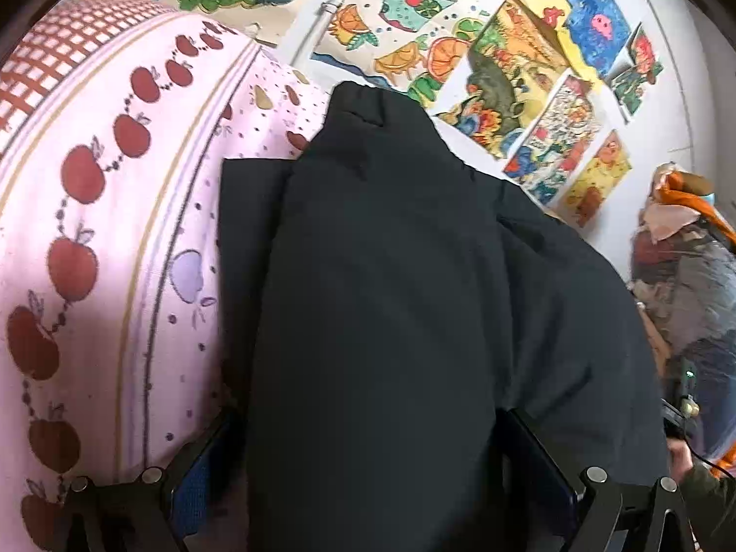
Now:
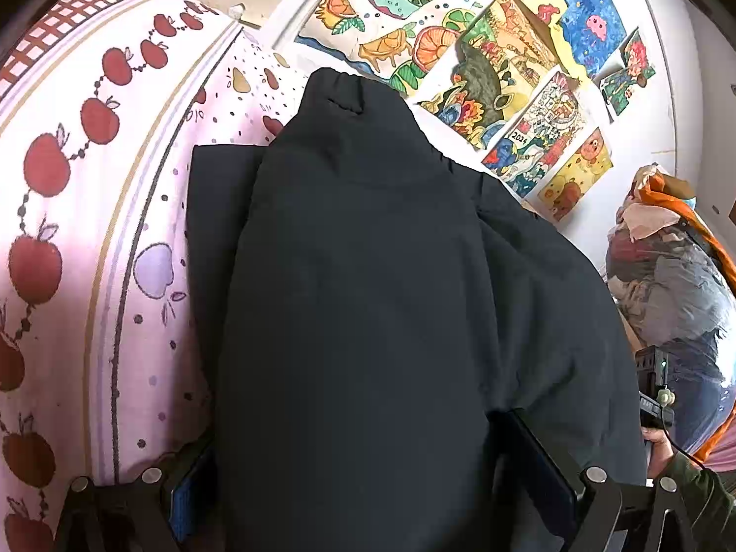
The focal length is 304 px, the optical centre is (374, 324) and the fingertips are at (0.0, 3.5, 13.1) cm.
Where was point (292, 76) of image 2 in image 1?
[313, 92]
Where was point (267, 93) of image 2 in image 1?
[289, 109]
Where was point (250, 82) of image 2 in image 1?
[272, 99]
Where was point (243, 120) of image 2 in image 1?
[267, 135]
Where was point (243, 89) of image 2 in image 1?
[266, 105]
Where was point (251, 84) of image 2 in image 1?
[273, 101]
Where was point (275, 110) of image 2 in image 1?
[298, 126]
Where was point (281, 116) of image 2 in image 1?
[304, 131]
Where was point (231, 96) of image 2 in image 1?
[255, 113]
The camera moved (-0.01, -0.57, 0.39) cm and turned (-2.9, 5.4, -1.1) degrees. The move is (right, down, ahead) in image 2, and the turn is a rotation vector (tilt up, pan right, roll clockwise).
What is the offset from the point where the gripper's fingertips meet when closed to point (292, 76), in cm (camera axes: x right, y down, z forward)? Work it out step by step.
Match in image 1: (313, 92)
Lens distortion: too large to triangulate
Estimated depth ≈ 17.2 cm
Right of the camera ≈ -6.4 cm
Down from the camera ≈ -19.5 cm
Offset = (right, down, depth) − fingertips = (-6.4, -19.5, 17.2) − (0.0, 3.5, 13.1) = (-6.4, -23.0, 4.1) cm
Between the fingers? no
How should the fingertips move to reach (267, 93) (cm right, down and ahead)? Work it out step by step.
Match in image 1: (289, 109)
Lens distortion: too large to triangulate
Estimated depth ≈ 14.4 cm
Right of the camera ≈ -6.9 cm
Down from the camera ≈ -14.9 cm
Offset = (right, down, depth) − fingertips = (-6.9, -14.9, 14.4) − (0.0, 3.5, 13.1) = (-6.9, -18.4, 1.3) cm
Between the fingers? no
